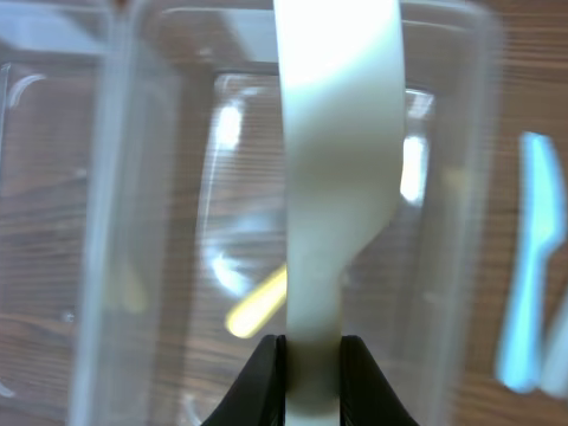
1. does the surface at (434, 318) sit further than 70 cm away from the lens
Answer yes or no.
No
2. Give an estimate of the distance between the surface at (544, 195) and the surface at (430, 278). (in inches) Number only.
3.8
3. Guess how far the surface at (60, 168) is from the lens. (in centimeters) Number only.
33.1
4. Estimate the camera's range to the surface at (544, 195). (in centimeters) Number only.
24.8
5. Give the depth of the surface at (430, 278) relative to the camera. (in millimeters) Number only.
267
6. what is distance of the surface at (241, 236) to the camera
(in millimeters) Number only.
297
